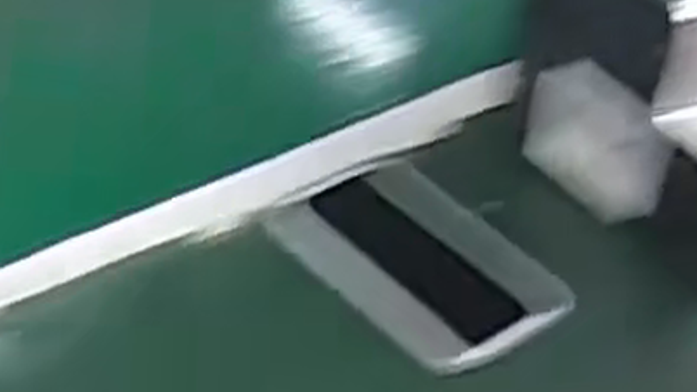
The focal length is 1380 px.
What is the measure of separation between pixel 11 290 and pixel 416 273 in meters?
0.216

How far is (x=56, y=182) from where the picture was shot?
3.918 ft

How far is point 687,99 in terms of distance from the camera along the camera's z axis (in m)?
0.718

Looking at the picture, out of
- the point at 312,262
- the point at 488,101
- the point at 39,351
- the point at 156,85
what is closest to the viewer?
the point at 39,351

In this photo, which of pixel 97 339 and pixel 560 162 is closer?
pixel 97 339

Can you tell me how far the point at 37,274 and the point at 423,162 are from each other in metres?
0.235

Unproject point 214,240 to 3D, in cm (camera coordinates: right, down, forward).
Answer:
(-7.2, 2.4, 73.8)

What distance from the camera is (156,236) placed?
0.743m

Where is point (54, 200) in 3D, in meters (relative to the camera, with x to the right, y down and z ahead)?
(-0.258, 0.004, 1.197)

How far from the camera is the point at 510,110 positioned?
32.30 inches

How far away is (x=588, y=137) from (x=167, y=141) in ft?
1.775

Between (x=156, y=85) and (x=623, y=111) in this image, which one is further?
(x=156, y=85)

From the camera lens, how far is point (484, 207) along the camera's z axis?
31.47 inches

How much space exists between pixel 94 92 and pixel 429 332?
0.576 m

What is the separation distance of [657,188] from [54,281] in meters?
0.325

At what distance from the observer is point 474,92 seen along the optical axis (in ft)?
2.802

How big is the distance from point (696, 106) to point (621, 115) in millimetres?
49

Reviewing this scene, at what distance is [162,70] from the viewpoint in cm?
121.7

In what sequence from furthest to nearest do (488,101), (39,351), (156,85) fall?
1. (156,85)
2. (488,101)
3. (39,351)

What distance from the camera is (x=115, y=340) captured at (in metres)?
0.687

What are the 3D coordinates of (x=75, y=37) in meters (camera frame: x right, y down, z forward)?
(-0.235, -0.137, 1.178)

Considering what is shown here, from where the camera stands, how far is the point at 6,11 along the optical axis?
1.137 meters

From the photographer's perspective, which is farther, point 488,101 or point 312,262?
point 488,101
